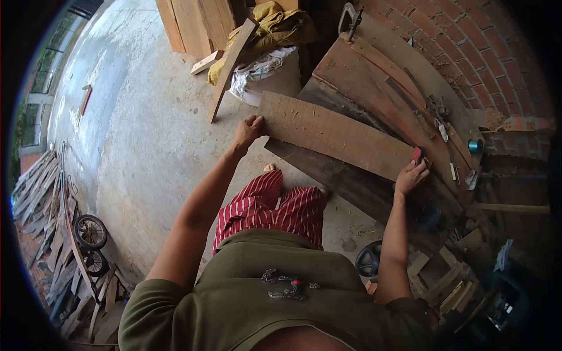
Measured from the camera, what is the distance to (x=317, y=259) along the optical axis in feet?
0.711

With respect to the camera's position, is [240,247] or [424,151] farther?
[424,151]

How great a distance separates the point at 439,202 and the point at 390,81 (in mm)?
491

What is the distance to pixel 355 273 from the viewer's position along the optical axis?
8.57 inches

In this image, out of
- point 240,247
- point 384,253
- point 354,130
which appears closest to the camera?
point 240,247

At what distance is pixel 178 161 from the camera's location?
4.228ft

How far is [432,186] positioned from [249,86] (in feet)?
3.127

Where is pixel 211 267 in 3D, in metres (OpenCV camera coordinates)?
(-0.091, 0.110, 0.187)

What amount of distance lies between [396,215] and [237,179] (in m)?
1.096

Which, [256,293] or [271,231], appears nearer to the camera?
[256,293]

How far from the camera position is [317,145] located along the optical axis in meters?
0.509

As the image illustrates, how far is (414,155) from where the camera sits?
460mm

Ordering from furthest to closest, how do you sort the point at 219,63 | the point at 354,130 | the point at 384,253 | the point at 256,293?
1. the point at 219,63
2. the point at 354,130
3. the point at 384,253
4. the point at 256,293

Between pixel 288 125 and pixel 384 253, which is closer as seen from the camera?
pixel 384 253

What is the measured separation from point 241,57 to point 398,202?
85.6 cm

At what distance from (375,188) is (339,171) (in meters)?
0.137

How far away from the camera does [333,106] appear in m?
0.508

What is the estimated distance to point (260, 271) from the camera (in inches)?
7.50

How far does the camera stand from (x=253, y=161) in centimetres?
127.9

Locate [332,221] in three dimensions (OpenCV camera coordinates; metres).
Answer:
(0.354, 0.337, 1.323)

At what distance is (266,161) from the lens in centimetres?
127.1

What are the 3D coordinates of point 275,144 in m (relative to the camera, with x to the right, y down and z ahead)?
(-0.032, -0.097, 0.520)

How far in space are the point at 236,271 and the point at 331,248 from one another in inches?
53.33
